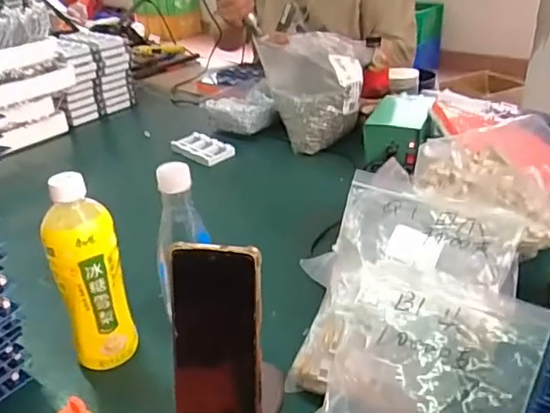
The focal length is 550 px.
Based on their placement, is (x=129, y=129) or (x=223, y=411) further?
(x=129, y=129)

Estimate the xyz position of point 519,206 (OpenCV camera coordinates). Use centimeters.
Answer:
(26.8, 0.0, 61.3)

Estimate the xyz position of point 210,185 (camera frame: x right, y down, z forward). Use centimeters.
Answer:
(-11.7, -3.8, 100.0)

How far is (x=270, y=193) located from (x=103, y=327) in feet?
1.675

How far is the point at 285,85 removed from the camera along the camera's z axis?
1.083m

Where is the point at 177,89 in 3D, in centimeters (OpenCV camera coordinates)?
(-24.5, -29.5, 138.3)

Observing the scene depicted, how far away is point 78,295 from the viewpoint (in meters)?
0.525

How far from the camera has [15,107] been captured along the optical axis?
1.054 metres

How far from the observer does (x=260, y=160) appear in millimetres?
1020

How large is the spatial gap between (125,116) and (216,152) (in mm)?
378

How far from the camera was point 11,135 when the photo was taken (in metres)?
1.080

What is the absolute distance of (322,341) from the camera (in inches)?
20.56

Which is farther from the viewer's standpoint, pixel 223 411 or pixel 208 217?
pixel 208 217

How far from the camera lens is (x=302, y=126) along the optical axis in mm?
998

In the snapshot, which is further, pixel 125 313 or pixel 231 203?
pixel 231 203

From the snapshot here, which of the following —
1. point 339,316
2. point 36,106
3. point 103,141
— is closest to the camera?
point 339,316

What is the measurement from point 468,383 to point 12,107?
94.6 centimetres

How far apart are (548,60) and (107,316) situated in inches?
73.48

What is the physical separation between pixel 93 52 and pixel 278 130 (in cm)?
45.6

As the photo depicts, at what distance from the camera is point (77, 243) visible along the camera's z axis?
49.7 centimetres

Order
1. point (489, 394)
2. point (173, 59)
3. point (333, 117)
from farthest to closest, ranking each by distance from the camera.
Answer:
point (173, 59)
point (333, 117)
point (489, 394)

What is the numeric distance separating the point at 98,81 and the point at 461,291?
977mm

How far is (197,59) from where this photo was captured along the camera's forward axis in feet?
5.250
